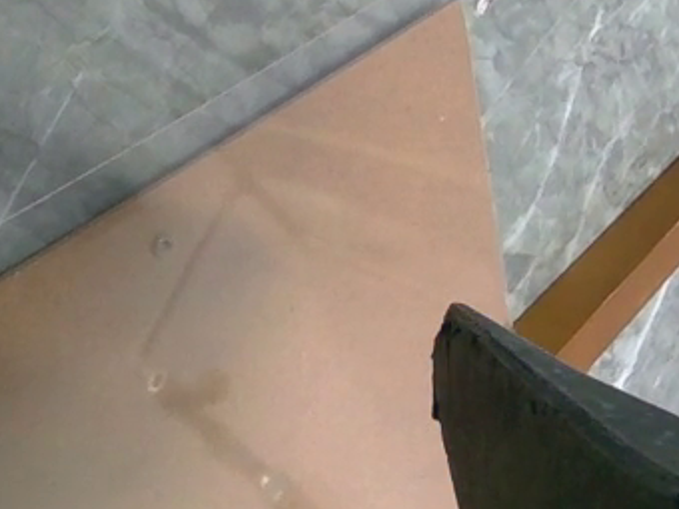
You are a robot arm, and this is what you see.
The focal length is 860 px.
| the spot at pixel (630, 278) observed depth | 12.3 inches |
| d_depth(the spot at pixel (404, 354), the spot at pixel (632, 444)) | 6.3 inches |
| the spot at pixel (402, 52) to the spot at pixel (404, 354) dist | 3.4 inches |
| lens-to-spot at pixel (402, 52) distance | 8.5 inches |
| camera depth of the spot at pixel (520, 2) | 10.2 inches |
| camera-to-spot at pixel (116, 442) distance | 7.3 inches |
| the spot at pixel (138, 472) depth (from camera) | 7.5 inches |
| true distance the spot at pixel (520, 2) to the spot at pixel (630, 278) | 4.2 inches |
